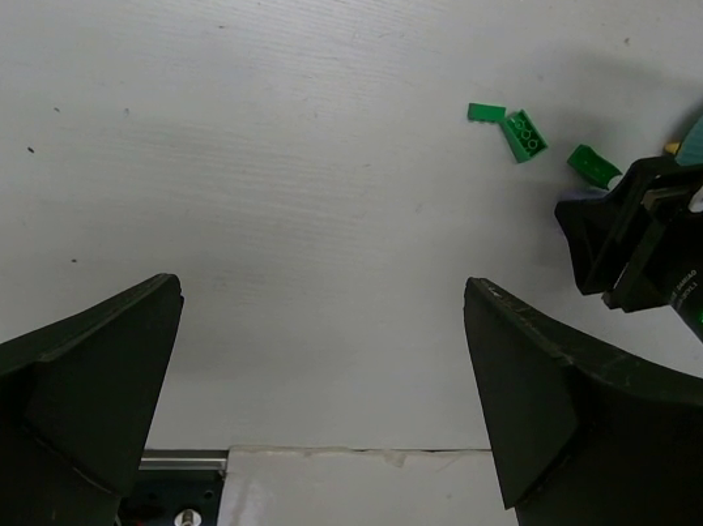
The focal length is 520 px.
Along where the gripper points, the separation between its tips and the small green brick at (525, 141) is 7 inches.
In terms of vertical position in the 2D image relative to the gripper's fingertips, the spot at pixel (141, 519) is further down.
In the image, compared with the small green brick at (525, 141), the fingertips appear lower.
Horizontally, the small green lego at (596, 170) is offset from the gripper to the right.
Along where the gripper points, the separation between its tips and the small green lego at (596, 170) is 7 inches.
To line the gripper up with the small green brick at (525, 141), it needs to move 5 inches right.
